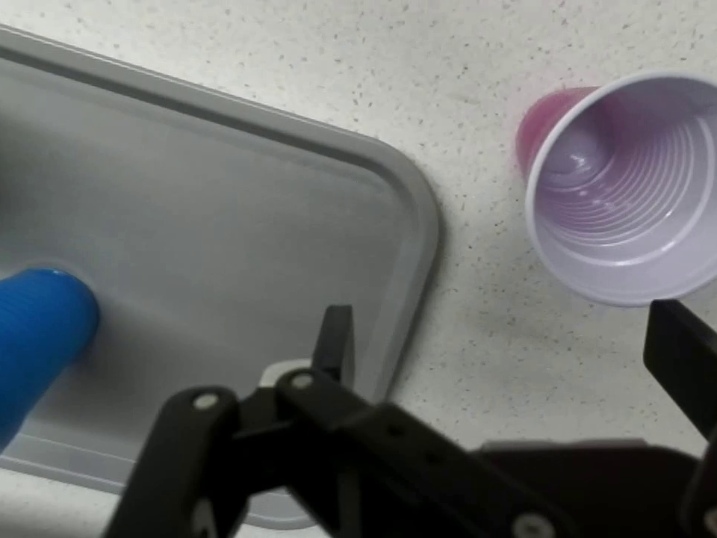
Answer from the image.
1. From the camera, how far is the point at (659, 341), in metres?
0.149 metres
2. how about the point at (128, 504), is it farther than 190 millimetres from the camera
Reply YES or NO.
NO
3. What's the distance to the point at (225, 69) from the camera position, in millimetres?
308 millimetres
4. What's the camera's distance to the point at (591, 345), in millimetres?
355 millimetres
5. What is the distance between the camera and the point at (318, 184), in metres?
0.326 metres
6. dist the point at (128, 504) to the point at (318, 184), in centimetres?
25.7 centimetres
